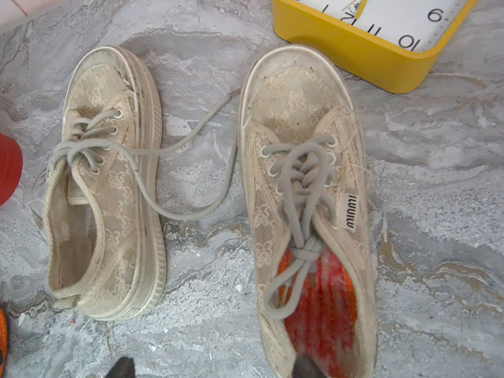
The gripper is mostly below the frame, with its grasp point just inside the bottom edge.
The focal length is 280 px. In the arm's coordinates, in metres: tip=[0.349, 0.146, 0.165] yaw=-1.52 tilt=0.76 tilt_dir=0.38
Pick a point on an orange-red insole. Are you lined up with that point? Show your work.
Orange-red insole: pixel (320, 324)
Where the gripper would land if lowered vertically: (261, 331)
Offset right in the picture ≈ 0.037 m
Offset up in the picture ≈ 0.005 m
Picture right, in the arm's axes = (cos(yaw), sin(yaw)) = (cos(-1.52), sin(-1.52)) = (0.051, -0.999)
Picture up, in the arm's axes = (-sin(yaw), cos(yaw)) = (0.999, 0.051)
Move = offset right × picture right + offset up × picture up = 0.037 × (0.051, -0.999) + 0.005 × (0.999, 0.051) = (0.007, -0.037) m
Target = tip + move = (0.349, 0.146) + (0.007, -0.037) = (0.356, 0.109) m
Length of the move = √(0.007² + (-0.037)²) = 0.038 m
Lined up (within 0.02 m)? 0.038 ≥ 0.02, so no
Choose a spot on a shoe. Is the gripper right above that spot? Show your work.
Shoe: pixel (304, 167)
Where the gripper would land if lowered vertically: (261, 331)
Offset right in the picture ≈ 0.033 m
Offset up in the picture ≈ 0.098 m
Picture right, in the arm's axes = (cos(yaw), sin(yaw)) = (cos(-1.52), sin(-1.52)) = (0.051, -0.999)
Picture up, in the arm's axes = (-sin(yaw), cos(yaw)) = (0.999, 0.051)
Move = offset right × picture right + offset up × picture up = 0.033 × (0.051, -0.999) + 0.098 × (0.999, 0.051) = (0.100, -0.028) m
Target = tip + move = (0.349, 0.146) + (0.100, -0.028) = (0.449, 0.118) m
Length of the move = √(0.100² + (-0.028)²) = 0.104 m
Lined up (within 0.02 m)? 0.104 ≥ 0.02, so no
